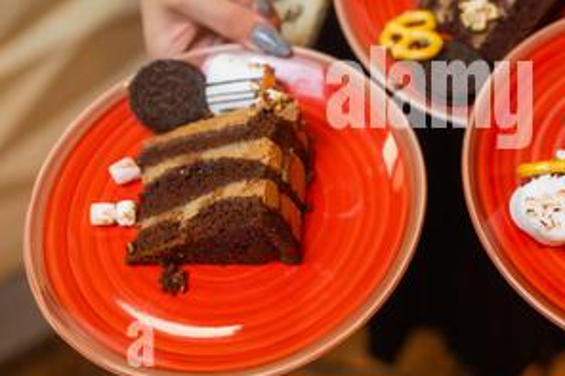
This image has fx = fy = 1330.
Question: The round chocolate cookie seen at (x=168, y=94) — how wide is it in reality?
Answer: around 43 mm

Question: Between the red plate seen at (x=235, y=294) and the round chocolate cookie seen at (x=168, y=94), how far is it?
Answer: around 125 mm

